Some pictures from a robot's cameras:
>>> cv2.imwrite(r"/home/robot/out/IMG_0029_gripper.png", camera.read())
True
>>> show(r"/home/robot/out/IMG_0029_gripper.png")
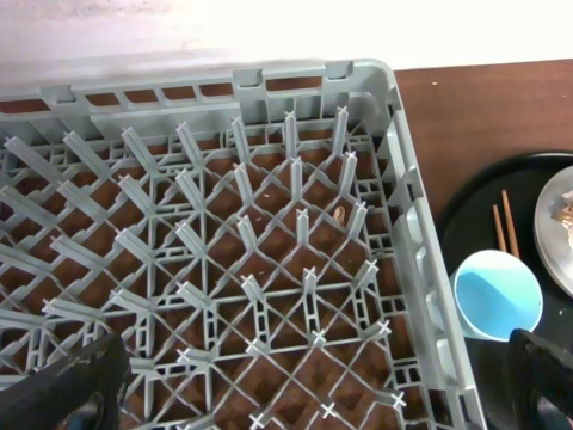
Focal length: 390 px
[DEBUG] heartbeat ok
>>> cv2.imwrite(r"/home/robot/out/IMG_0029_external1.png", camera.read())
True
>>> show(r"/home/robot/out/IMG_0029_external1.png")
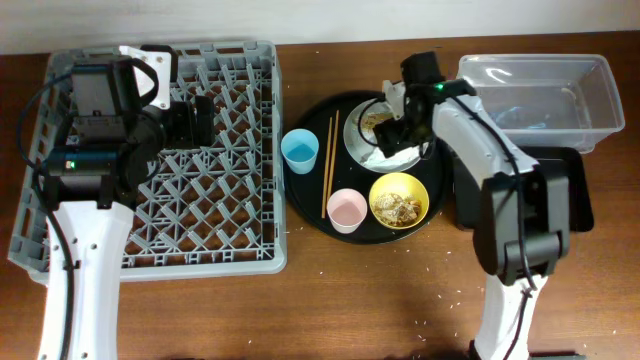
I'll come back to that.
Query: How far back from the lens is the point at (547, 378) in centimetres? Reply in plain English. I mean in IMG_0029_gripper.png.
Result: 7.4 cm.
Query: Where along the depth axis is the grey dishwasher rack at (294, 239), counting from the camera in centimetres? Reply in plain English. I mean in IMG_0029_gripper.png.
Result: Depth: 42.1 cm.
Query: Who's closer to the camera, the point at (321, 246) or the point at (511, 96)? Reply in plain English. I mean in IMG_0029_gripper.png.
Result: The point at (321, 246) is closest.
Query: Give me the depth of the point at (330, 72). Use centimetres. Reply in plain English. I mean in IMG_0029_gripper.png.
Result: Its depth is about 41.3 cm.
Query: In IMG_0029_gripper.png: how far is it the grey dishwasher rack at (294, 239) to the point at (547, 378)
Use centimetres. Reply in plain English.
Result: About 34.9 cm, straight-line.
